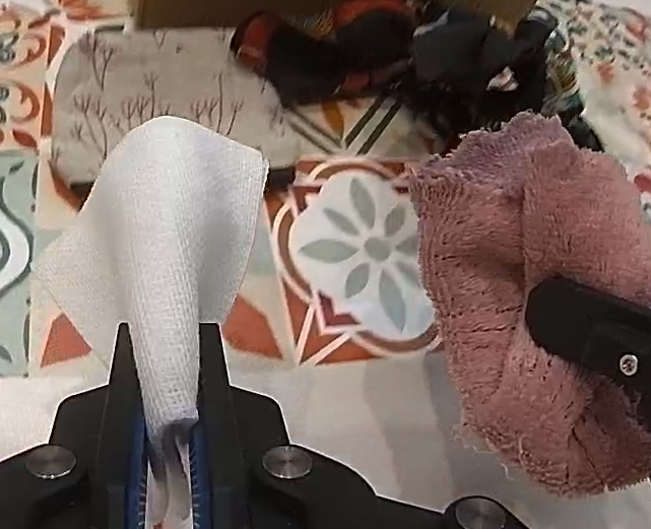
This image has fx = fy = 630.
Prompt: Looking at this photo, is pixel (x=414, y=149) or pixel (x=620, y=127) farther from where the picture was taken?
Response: pixel (x=620, y=127)

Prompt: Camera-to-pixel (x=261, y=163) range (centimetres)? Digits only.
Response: 15.6

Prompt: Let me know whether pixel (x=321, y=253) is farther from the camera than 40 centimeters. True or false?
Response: False.

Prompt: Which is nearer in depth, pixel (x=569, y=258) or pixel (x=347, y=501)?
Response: pixel (x=347, y=501)

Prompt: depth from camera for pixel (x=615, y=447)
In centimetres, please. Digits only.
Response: 15.1

